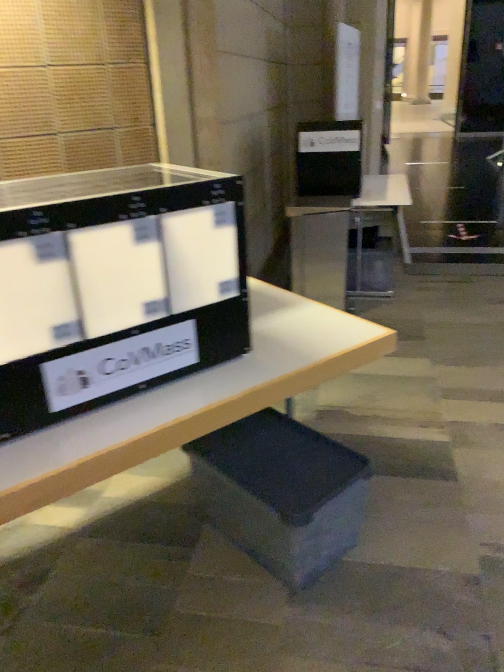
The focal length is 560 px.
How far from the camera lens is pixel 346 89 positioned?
16.1 ft

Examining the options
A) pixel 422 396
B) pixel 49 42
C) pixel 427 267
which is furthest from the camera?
pixel 427 267

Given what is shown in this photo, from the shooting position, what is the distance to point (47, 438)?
1317 millimetres

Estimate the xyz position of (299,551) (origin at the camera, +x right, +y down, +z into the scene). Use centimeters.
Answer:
(15, 70, 175)

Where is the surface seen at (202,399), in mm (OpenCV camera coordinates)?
(-125, 180, 1434)

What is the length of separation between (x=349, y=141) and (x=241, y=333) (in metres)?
2.72

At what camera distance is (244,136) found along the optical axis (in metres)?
4.17

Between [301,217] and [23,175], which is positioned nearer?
[23,175]

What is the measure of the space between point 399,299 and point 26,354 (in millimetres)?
3248

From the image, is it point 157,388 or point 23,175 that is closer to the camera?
point 157,388

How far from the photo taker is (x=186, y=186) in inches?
55.0

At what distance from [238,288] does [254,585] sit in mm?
967

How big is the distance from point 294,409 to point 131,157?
53.8 inches

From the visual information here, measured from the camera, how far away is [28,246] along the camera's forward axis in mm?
1196

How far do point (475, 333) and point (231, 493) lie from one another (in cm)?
218

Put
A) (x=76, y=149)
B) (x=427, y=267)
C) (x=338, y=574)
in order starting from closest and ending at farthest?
(x=338, y=574) → (x=76, y=149) → (x=427, y=267)

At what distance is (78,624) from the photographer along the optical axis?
1689mm

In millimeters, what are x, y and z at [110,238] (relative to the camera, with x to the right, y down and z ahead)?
(-327, -209, 1304)

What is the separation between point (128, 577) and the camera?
6.07 feet

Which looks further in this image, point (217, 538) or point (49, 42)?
point (49, 42)

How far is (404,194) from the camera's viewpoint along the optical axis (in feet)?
16.2

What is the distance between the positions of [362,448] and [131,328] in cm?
142

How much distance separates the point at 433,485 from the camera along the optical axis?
7.19ft
